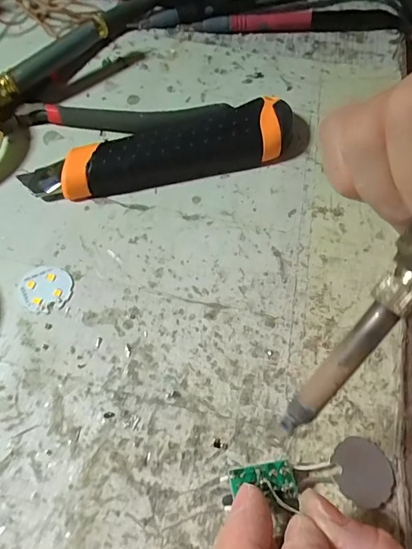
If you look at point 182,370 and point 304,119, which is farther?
point 304,119

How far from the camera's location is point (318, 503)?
0.422ft

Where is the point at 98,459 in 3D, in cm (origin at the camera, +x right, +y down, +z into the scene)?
(-4.2, 7.2, 16.3)

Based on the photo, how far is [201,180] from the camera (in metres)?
0.231

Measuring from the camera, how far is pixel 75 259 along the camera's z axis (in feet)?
0.675

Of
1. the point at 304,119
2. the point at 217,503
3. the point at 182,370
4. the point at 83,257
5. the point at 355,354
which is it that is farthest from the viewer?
the point at 304,119

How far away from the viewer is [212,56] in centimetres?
28.5

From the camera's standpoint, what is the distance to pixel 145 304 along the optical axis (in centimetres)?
19.5

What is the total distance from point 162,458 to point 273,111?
187mm

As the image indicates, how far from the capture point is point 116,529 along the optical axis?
0.152m

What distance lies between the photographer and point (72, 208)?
8.66 inches

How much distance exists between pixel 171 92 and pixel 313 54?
0.344 ft

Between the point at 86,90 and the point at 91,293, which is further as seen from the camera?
the point at 86,90

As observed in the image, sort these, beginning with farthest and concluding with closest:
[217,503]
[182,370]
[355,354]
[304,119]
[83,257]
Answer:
[304,119] > [83,257] > [182,370] > [217,503] > [355,354]

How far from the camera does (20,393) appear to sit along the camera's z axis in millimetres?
174

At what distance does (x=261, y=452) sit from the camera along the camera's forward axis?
0.167 meters

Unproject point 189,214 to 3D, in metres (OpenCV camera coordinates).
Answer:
(-0.009, -0.032, 0.222)

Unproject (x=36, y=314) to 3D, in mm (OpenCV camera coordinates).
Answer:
(-77, 18, 190)

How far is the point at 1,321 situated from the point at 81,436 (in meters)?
0.066

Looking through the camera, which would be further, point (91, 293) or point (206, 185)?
point (206, 185)

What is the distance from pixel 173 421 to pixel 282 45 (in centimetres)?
25.9

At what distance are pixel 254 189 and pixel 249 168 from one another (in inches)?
0.54

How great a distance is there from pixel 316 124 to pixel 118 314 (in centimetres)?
16.7
